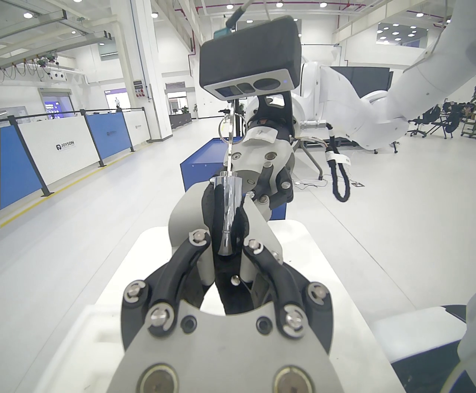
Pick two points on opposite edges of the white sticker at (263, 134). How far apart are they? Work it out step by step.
Physical size ≈ 3.3 cm
Opposite edges: (246, 133), (276, 135)
Size in the image = √((276 − 246)² + (135 − 133)²) = 30 px
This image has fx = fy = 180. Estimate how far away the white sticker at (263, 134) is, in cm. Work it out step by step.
Distance from the camera = focal length × physical size / size in the image = 180 × 3.3 / 30 = 19.8 cm
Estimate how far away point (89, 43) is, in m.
4.131
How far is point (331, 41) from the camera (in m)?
5.470
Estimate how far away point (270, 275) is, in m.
0.075
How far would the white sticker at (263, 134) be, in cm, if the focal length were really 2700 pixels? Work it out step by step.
Distance from the camera = focal length × physical size / size in the image = 2700 × 3.3 / 30 = 297.0 cm
